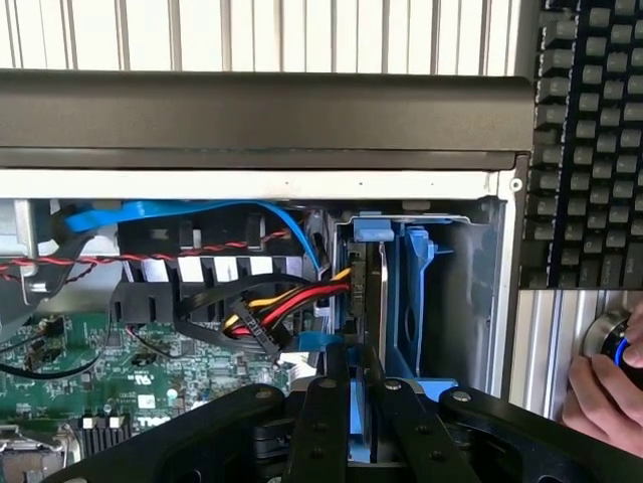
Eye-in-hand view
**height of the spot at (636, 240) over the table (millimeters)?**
32

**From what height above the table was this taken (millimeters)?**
331

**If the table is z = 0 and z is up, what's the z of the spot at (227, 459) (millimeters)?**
246

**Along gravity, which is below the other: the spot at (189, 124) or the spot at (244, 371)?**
spot at (244, 371)

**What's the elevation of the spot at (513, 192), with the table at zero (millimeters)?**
176

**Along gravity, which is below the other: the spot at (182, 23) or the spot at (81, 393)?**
spot at (182, 23)

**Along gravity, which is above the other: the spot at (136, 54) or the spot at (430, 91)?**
spot at (430, 91)

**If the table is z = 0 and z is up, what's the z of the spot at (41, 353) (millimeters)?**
26

